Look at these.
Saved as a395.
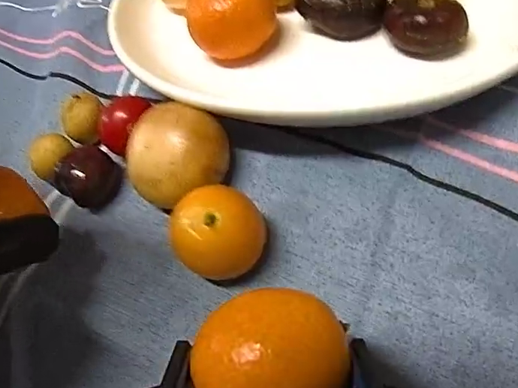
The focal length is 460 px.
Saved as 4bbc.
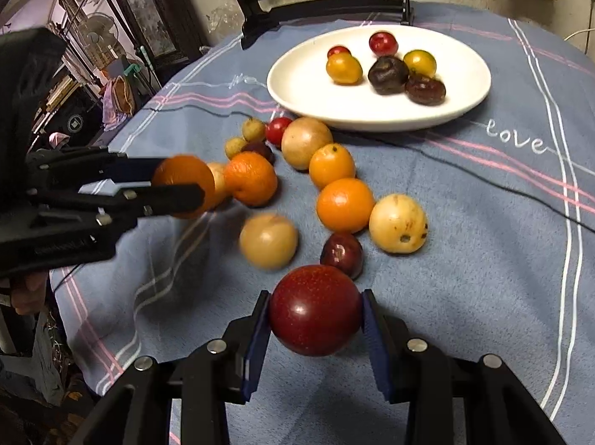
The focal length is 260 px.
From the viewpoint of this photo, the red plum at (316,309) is 9.8 centimetres away.
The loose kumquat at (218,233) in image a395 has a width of 3.6 centimetres.
